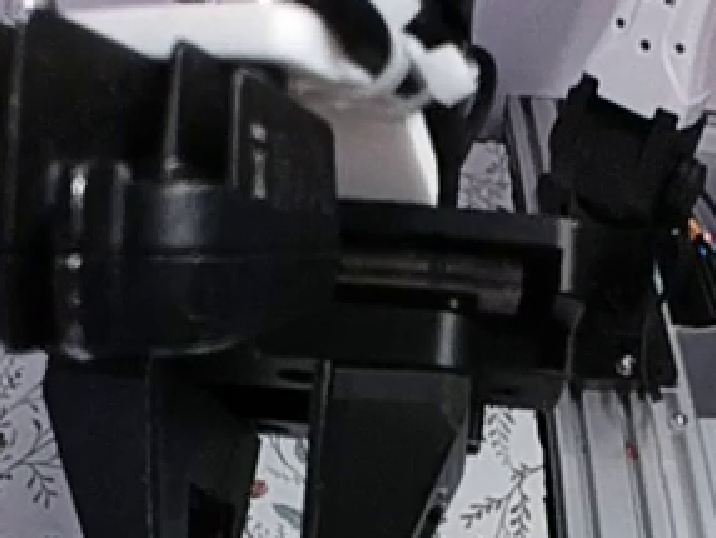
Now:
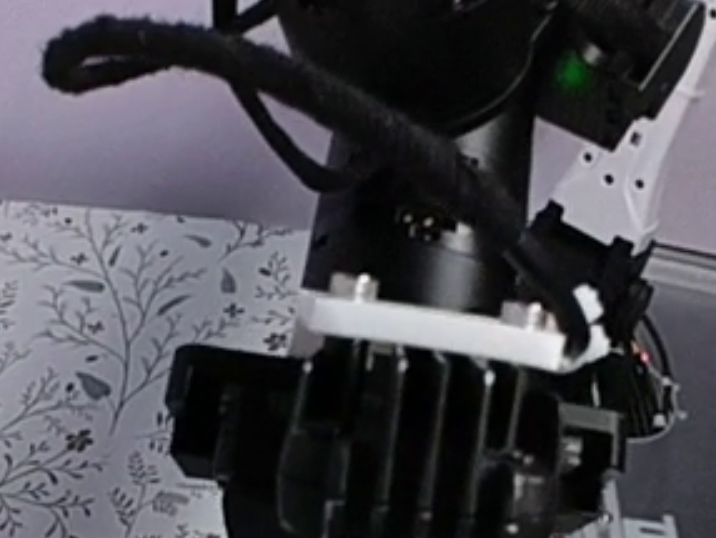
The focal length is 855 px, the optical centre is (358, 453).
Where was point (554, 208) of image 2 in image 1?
[589, 82]
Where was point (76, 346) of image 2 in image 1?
hidden
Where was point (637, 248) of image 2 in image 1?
[683, 121]
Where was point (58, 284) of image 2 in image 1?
hidden
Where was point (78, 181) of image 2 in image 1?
hidden
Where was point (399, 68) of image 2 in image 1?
moved
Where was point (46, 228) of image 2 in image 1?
hidden
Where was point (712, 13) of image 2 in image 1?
out of view
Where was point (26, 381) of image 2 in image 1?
hidden
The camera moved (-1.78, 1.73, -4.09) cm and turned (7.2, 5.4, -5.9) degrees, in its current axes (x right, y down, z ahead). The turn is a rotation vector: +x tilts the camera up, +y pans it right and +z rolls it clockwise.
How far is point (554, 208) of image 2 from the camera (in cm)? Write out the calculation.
Same point in image 1: (589, 82)
Lens distortion: too large to triangulate
Depth ≈ 48.7 cm
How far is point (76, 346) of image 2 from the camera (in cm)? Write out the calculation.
Same point in image 1: hidden, so can't triangulate
Depth ≈ 58.2 cm
